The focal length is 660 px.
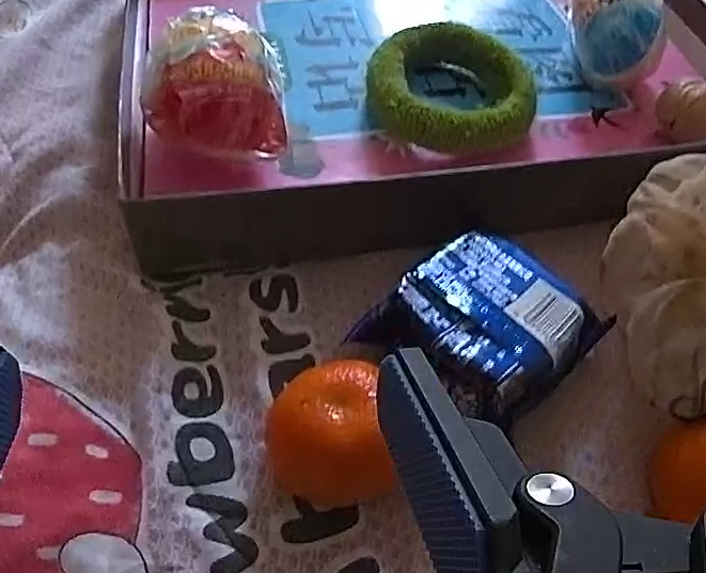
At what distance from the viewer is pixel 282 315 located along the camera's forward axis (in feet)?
0.710

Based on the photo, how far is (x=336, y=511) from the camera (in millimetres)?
181

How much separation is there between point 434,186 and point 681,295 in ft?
0.295

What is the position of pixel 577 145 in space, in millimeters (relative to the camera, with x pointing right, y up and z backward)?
(100, 57, -272)

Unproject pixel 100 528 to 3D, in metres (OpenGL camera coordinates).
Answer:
(-0.066, -0.070, -0.165)

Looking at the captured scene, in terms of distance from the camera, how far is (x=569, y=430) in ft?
0.653

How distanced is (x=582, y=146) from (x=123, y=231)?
194 mm

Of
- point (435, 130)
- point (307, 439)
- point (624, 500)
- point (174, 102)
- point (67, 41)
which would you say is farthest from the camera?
point (67, 41)

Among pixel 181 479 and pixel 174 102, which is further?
pixel 174 102

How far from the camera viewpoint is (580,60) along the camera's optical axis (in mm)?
287

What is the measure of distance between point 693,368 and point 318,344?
0.119m

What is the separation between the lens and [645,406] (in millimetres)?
205

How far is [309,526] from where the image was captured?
0.582 ft

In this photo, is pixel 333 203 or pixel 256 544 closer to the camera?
pixel 256 544

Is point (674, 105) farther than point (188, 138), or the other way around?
point (674, 105)

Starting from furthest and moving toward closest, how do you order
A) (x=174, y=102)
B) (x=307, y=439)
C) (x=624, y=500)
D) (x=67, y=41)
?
1. (x=67, y=41)
2. (x=174, y=102)
3. (x=624, y=500)
4. (x=307, y=439)

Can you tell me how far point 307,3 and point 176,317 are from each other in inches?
7.85

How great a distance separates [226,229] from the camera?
214 millimetres

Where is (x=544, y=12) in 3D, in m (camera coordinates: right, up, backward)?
(0.113, 0.146, -0.336)

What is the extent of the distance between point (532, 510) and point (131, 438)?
0.135 metres

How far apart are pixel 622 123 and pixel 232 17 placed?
182 millimetres

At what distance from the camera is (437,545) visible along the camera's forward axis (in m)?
0.092

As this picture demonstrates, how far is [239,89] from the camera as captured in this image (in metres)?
0.220
